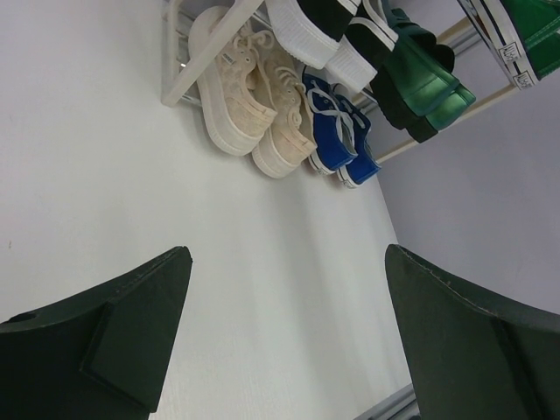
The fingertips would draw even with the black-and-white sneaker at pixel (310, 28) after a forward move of 11 inches.
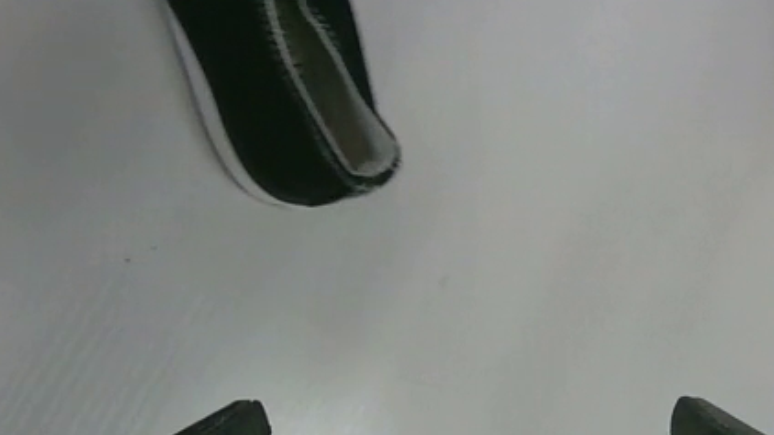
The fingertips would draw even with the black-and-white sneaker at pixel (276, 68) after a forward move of 5 inches.
